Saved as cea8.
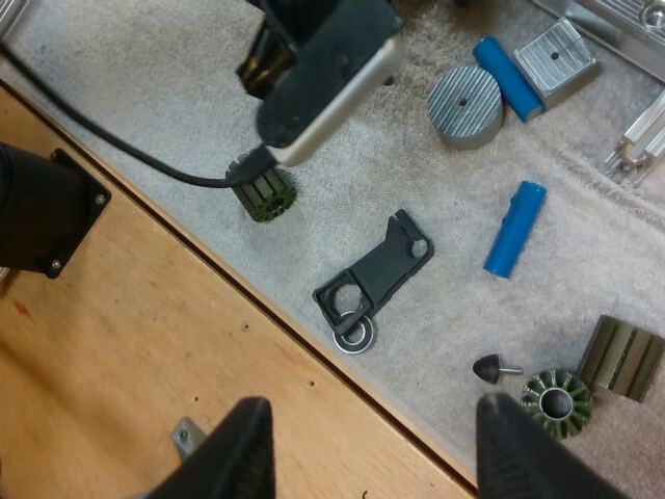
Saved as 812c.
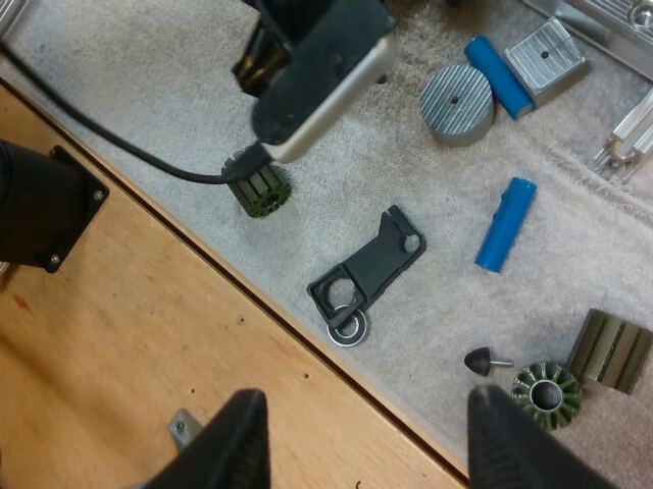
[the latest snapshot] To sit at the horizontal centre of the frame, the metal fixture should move left.
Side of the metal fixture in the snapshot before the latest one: right.
